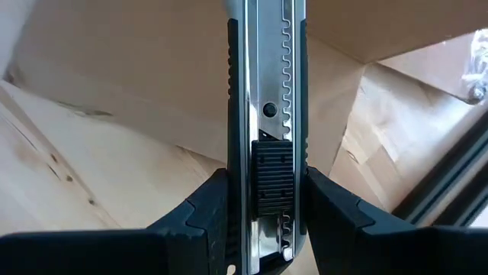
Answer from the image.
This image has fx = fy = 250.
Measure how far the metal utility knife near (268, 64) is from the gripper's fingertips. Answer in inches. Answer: 1.9 inches.
